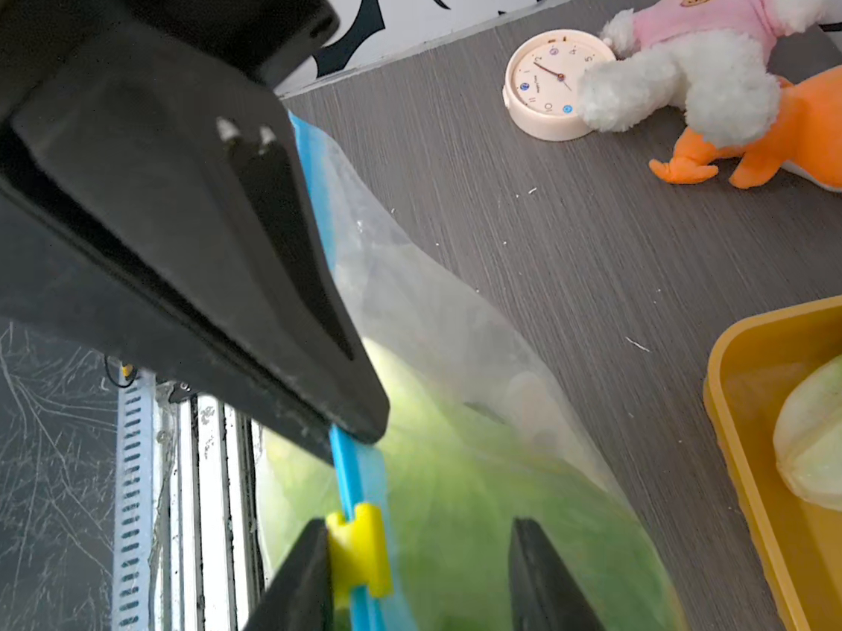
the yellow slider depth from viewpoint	8.8 cm
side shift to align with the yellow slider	1.4 cm left
